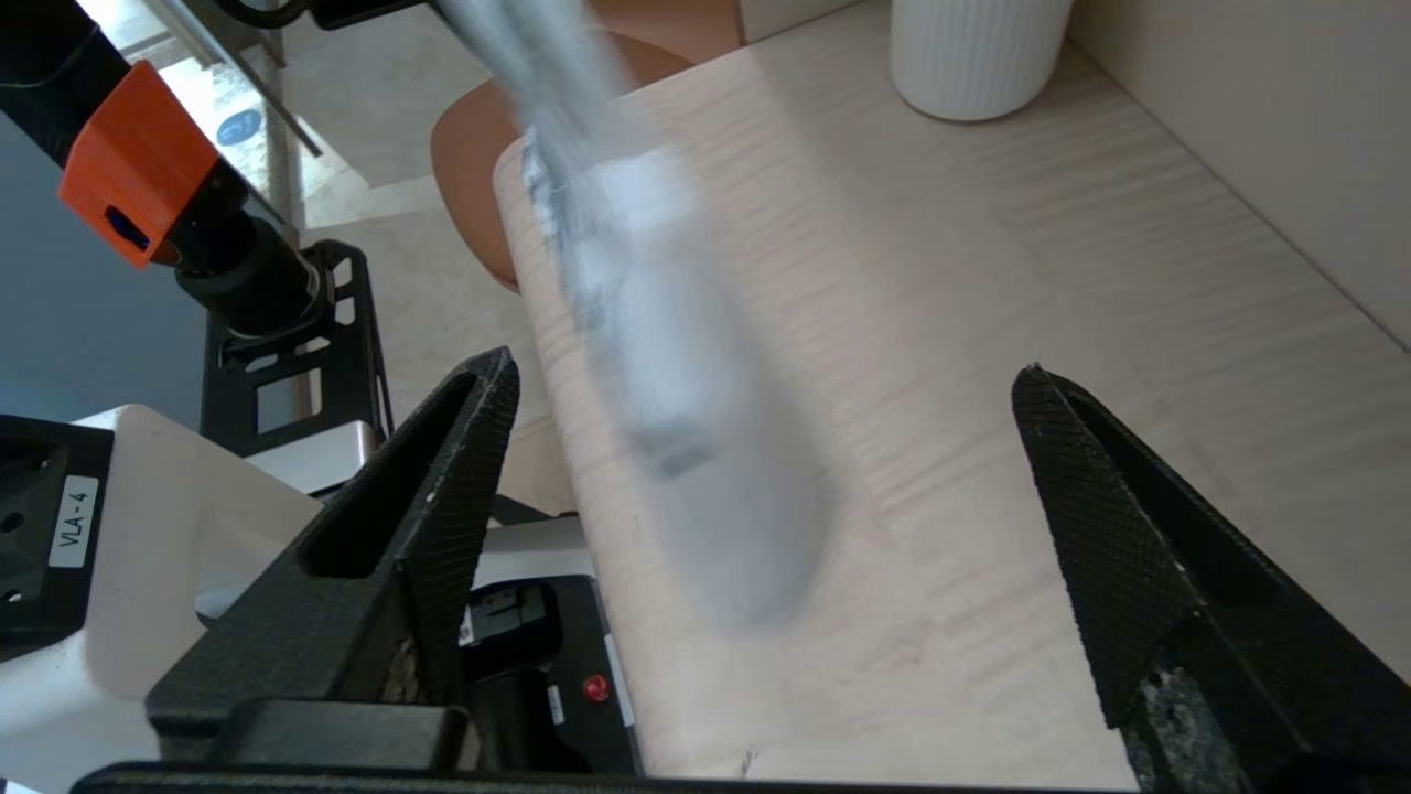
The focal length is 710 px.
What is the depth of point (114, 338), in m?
0.991
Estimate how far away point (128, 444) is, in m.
0.321
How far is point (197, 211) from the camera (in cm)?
53.5
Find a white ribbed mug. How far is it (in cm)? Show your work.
Location: (972, 45)
Opposite edges: (891, 60), (1055, 60)
Size in pixels = 1055 - 891 = 164 px
Actual size ~ 8.7 cm
Depth = focal length * actual size / size in pixels = 710 * 8.7 / 164 = 37.7 cm
